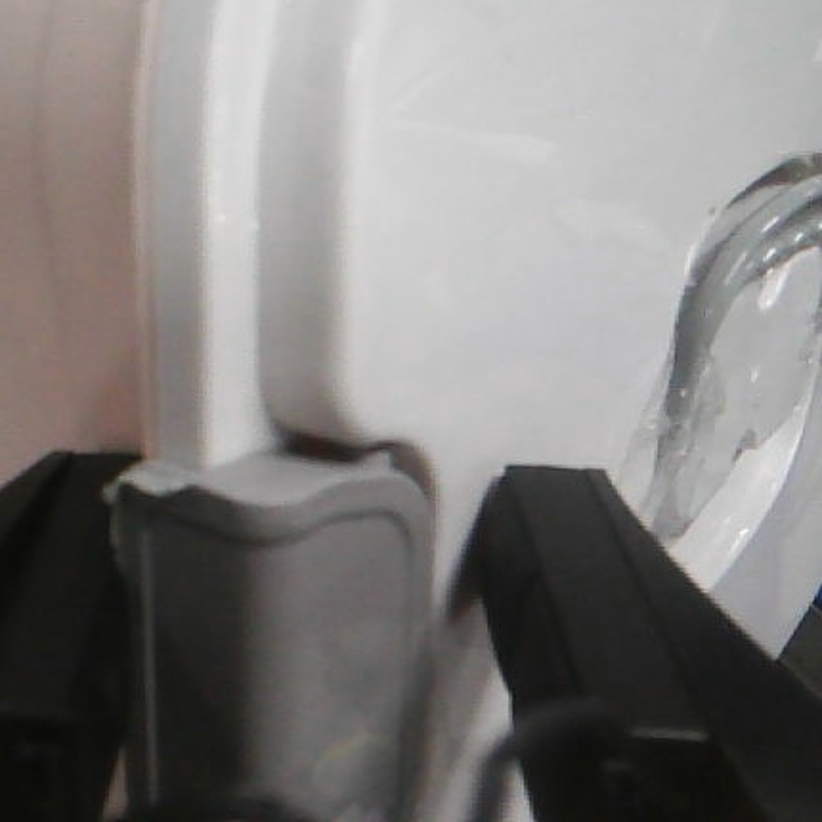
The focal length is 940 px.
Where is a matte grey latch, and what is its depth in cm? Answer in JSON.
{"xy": [266, 593], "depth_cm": 8.5}
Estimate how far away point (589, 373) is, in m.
0.132
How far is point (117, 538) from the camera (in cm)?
9.0
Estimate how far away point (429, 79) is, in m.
0.089
